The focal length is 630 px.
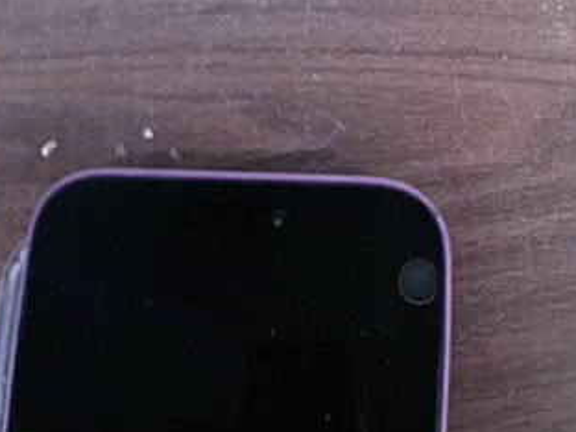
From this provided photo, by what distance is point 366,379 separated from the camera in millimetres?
98

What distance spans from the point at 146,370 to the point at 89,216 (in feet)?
0.09

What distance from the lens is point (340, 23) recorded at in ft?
0.47

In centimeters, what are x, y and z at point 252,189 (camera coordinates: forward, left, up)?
(10.3, 0.6, 0.4)

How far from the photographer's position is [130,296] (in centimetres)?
9.8

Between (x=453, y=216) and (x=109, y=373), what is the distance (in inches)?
3.03

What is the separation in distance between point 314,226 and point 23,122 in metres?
0.07

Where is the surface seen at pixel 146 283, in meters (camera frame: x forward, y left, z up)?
(0.098, 0.023, -0.011)

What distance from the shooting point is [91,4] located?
0.14 metres

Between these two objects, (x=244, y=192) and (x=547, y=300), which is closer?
(x=244, y=192)

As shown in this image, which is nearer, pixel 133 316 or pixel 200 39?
pixel 133 316

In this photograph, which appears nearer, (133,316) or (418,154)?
(133,316)

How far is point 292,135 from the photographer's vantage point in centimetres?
13.3

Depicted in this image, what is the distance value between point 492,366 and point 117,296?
0.245 ft

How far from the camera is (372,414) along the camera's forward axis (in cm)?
9.7

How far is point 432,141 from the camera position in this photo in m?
0.14

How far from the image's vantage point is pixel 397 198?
0.346ft

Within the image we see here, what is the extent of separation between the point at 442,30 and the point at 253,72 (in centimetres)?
4.9

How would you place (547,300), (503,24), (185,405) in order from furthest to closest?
(503,24)
(547,300)
(185,405)

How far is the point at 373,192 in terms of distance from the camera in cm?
10.5

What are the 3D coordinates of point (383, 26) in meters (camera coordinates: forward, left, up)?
(0.146, -0.024, 0.045)

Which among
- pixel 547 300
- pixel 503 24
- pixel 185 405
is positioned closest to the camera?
pixel 185 405
